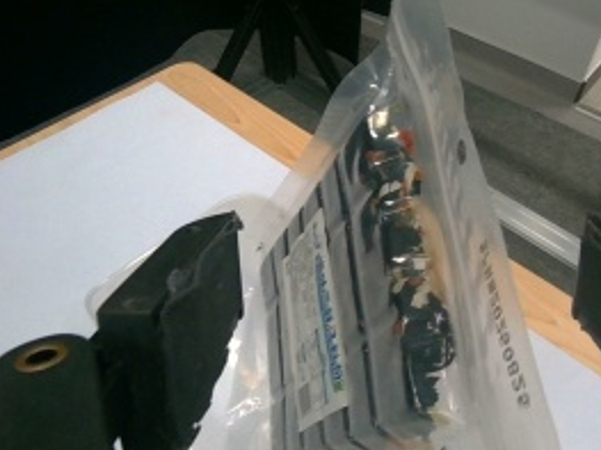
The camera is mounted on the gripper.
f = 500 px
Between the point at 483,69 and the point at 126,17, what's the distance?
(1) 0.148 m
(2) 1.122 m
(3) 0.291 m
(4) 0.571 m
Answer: 2
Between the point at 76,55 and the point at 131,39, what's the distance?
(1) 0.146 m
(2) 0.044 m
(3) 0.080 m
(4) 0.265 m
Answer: 1
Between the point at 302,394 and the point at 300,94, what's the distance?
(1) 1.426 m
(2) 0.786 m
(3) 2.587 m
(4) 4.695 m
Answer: 1
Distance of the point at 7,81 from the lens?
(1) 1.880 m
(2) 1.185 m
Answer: 2
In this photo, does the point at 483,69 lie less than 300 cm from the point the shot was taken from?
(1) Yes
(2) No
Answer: 1
